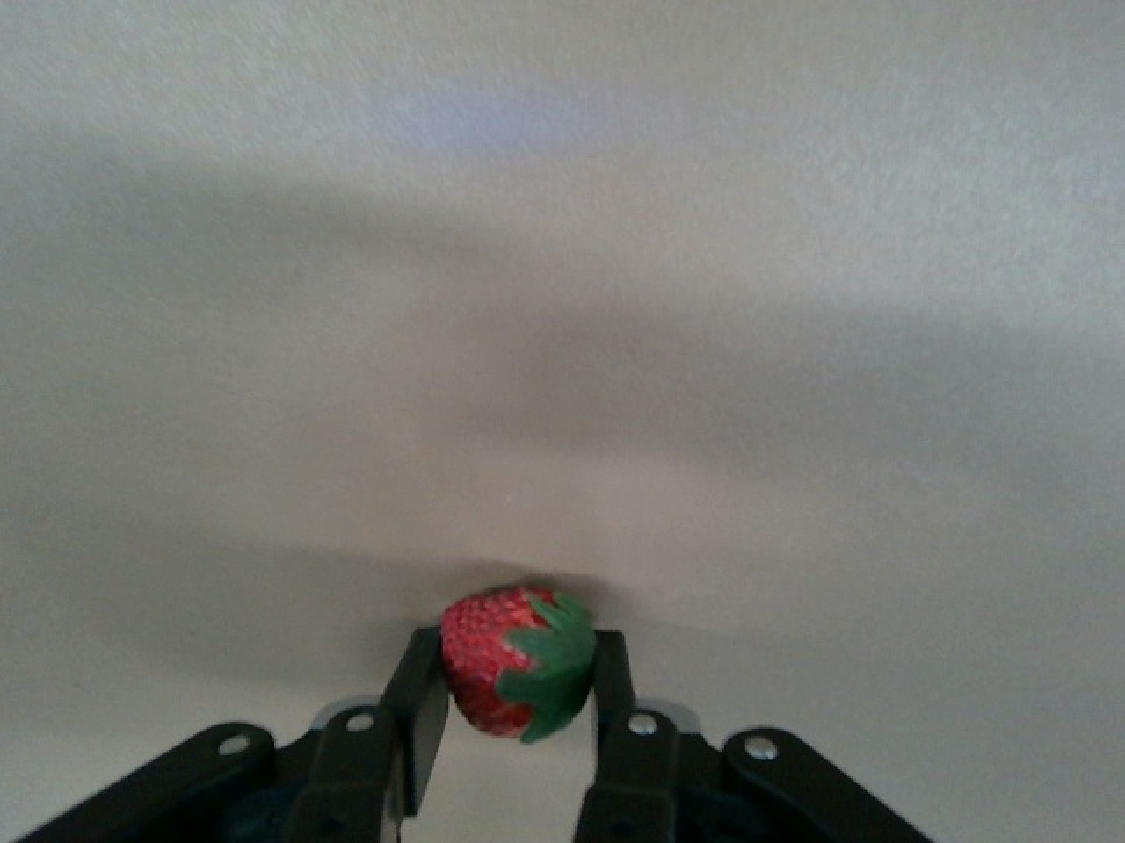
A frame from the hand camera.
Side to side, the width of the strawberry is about 3.2cm.
